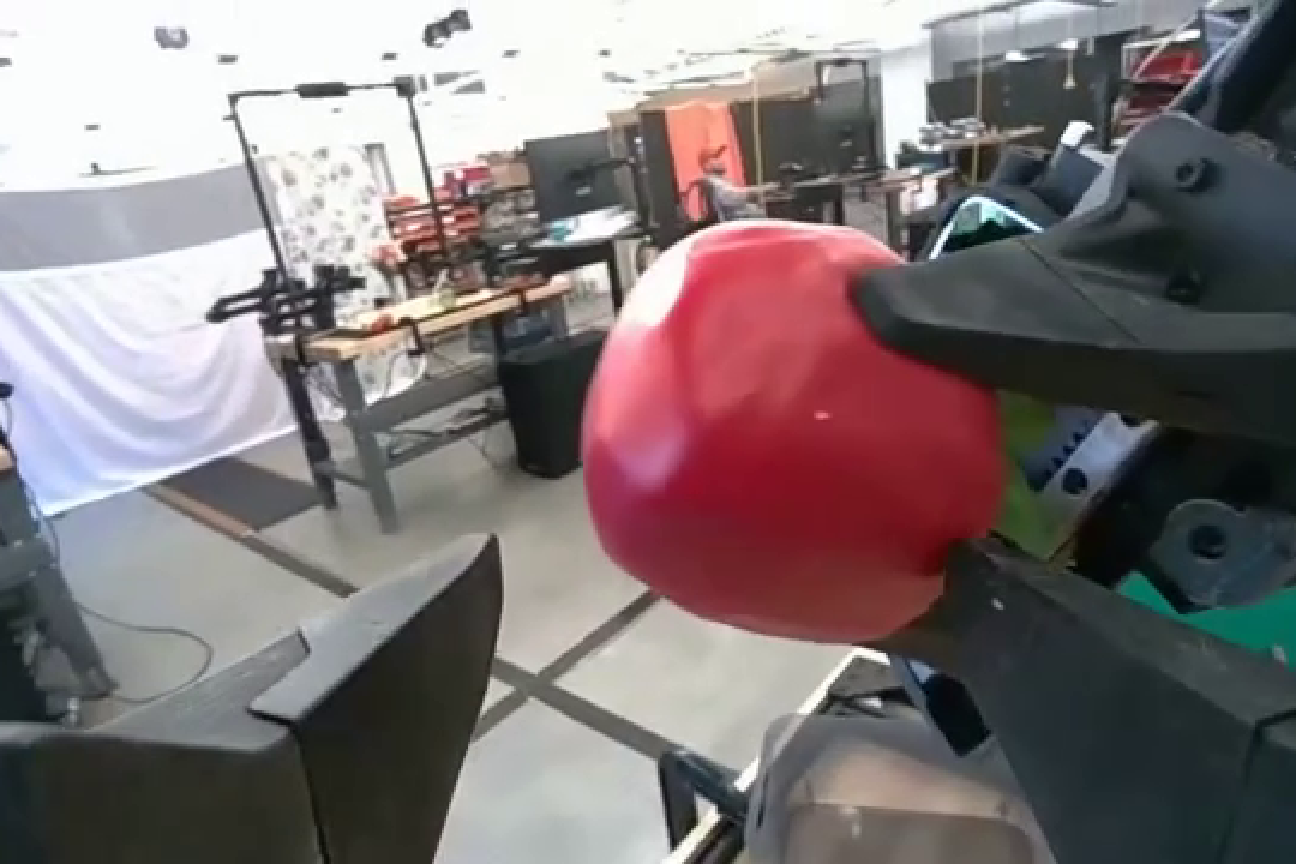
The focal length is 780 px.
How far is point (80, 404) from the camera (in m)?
4.206
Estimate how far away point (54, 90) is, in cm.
414.0
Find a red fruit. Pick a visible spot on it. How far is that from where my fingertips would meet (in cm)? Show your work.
Where the fingertips would meet: pixel (736, 574), depth ≈ 11.0 cm
Red fruit: pixel (795, 452), depth ≈ 9.8 cm
Ahead = object depth - fingertip depth = 9.8 - 11.0 = -1.2 cm
Right of the fingertips ≈ 0.6 cm
Down from the fingertips ≈ -1.7 cm
Straight-line distance = √(ahead² + right² + down²) = √((-1.2)² + 0.6² + (-1.7)²) = 2.2 cm
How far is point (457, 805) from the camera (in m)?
1.868
